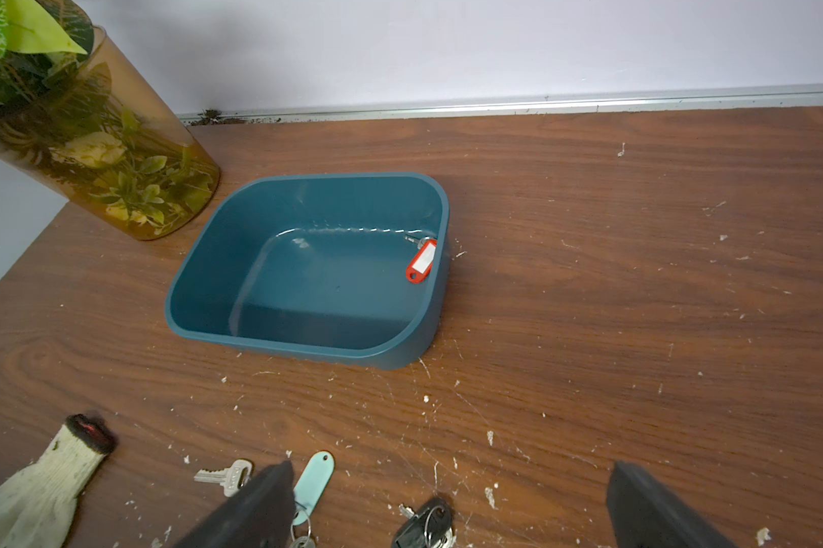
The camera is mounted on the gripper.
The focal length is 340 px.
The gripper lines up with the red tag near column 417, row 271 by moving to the left.
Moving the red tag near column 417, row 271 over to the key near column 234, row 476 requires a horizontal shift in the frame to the left.
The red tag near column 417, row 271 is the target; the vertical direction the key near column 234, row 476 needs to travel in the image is up.
